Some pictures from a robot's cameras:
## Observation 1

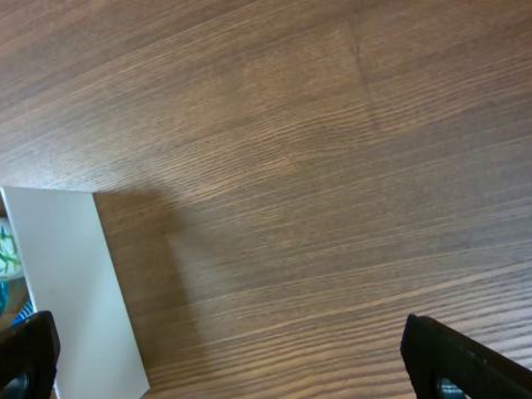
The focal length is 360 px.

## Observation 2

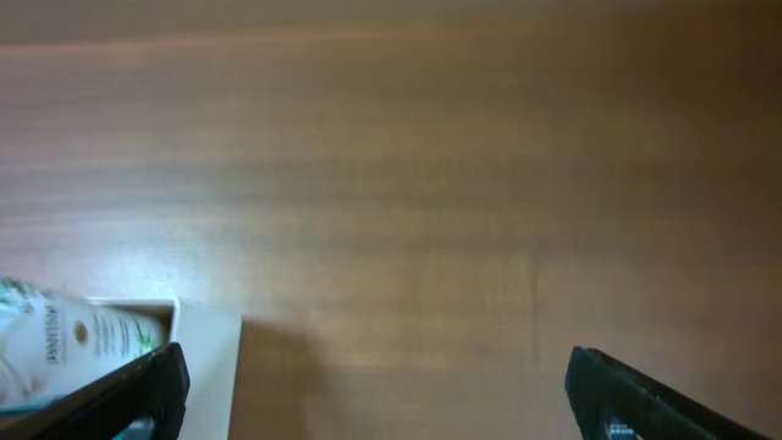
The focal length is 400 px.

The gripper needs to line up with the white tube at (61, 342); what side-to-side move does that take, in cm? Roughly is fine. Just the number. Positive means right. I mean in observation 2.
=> -18
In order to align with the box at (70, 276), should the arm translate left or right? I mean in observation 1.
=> left
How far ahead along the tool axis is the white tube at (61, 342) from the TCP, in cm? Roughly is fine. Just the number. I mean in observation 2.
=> 10
